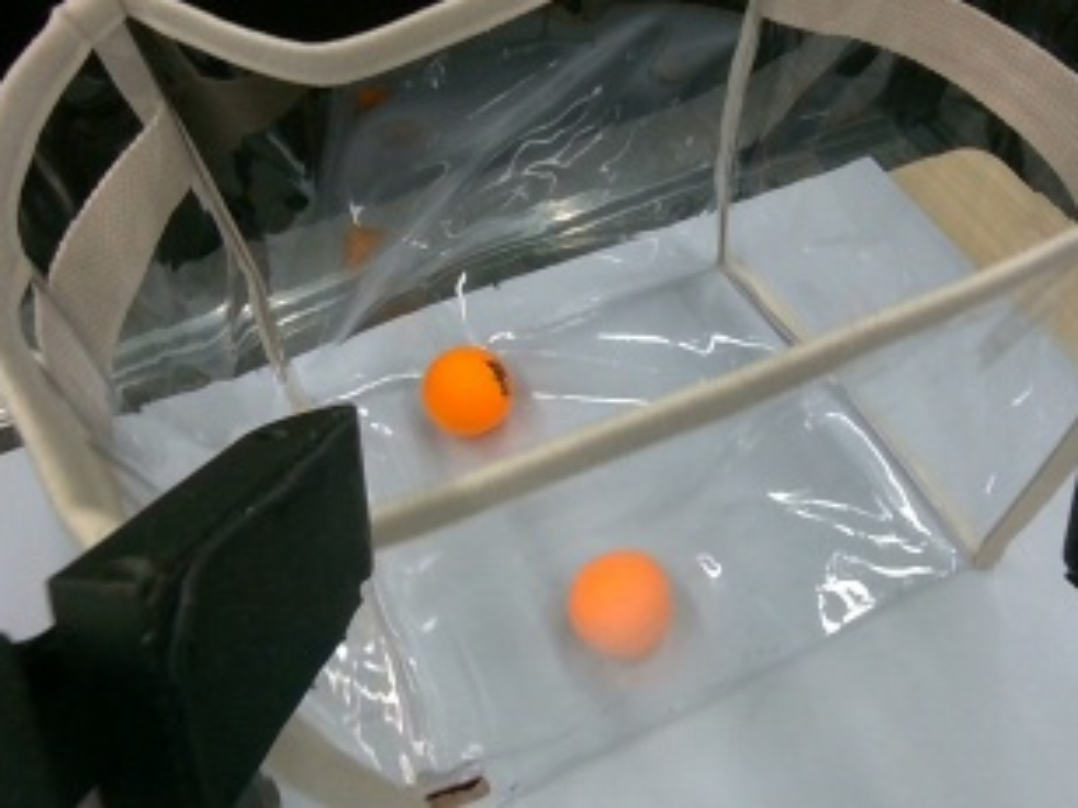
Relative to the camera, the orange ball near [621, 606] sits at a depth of 29 cm.
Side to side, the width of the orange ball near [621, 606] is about 4 cm.
